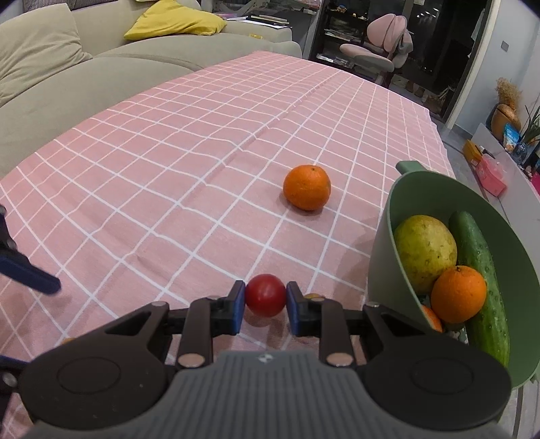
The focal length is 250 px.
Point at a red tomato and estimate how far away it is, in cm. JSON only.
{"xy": [265, 290], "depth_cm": 14.0}
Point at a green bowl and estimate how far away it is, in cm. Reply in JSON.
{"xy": [421, 191], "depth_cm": 19.3}
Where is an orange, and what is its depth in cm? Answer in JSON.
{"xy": [460, 290], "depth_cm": 12.9}
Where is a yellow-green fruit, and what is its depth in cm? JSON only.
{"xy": [426, 246], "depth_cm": 16.6}
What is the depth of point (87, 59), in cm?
61.0
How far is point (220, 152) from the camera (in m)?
0.29
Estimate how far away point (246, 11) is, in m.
1.33
